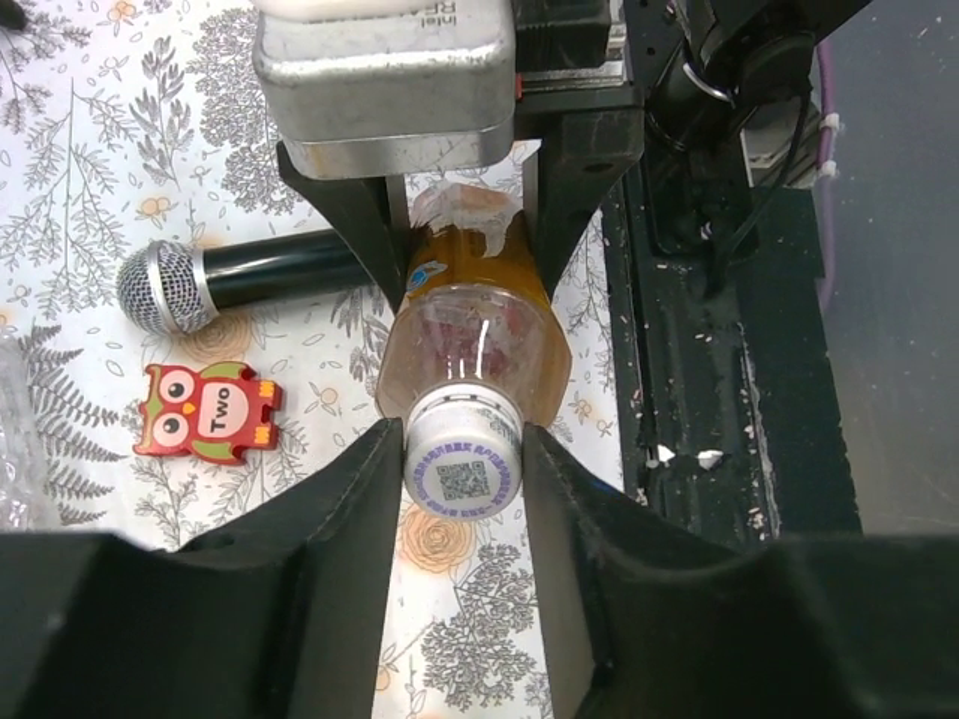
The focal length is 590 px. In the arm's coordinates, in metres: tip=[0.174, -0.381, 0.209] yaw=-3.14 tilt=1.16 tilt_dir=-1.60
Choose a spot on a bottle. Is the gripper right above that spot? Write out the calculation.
Bottle: pixel (477, 360)
Spot straight below the gripper: (462, 435)
Offset right in the image ~ 0.004 m
Offset up in the image ~ 0.022 m
Image right, in the arm's axes = (cos(yaw), sin(yaw)) = (cos(-3.14), sin(-3.14)) = (-1.000, -0.002)
Image up, in the arm's axes = (-sin(yaw), cos(yaw)) = (0.002, -1.000)
Move = offset right * image right + offset up * image up = 0.004 * (-1.000, -0.002) + 0.022 * (0.002, -1.000) = (-0.004, -0.022) m
Goal = tip + move = (0.174, -0.381) + (-0.004, -0.022) = (0.170, -0.403) m
Length of the move = sqrt((-0.004)**2 + (-0.022)**2) = 0.022 m
Lined up (within 0.02 m)? 0.022 >= 0.02, so no
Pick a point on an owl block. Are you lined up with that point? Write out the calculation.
Owl block: pixel (212, 412)
Spot straight below the gripper: (462, 435)
Offset right in the image ~ -0.121 m
Offset up in the image ~ 0.035 m
Image right, in the arm's axes = (cos(yaw), sin(yaw)) = (cos(-3.14), sin(-3.14)) = (-1.000, -0.002)
Image up, in the arm's axes = (-sin(yaw), cos(yaw)) = (0.002, -1.000)
Move = offset right * image right + offset up * image up = -0.121 * (-1.000, -0.002) + 0.035 * (0.002, -1.000) = (0.121, -0.035) m
Goal = tip + move = (0.174, -0.381) + (0.121, -0.035) = (0.295, -0.416) m
Length of the move = sqrt(0.121**2 + (-0.035)**2) = 0.126 m
Lined up (within 0.02 m)? 0.126 >= 0.02, so no
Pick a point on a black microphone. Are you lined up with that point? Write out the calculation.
Black microphone: pixel (174, 288)
Spot straight below the gripper: (462, 435)
Offset right in the image ~ -0.136 m
Offset up in the image ~ 0.092 m
Image right, in the arm's axes = (cos(yaw), sin(yaw)) = (cos(-3.14), sin(-3.14)) = (-1.000, -0.002)
Image up, in the arm's axes = (-sin(yaw), cos(yaw)) = (0.002, -1.000)
Move = offset right * image right + offset up * image up = -0.136 * (-1.000, -0.002) + 0.092 * (0.002, -1.000) = (0.136, -0.092) m
Goal = tip + move = (0.174, -0.381) + (0.136, -0.092) = (0.310, -0.473) m
Length of the move = sqrt(0.136**2 + (-0.092)**2) = 0.164 m
Lined up (within 0.02 m)? 0.164 >= 0.02, so no
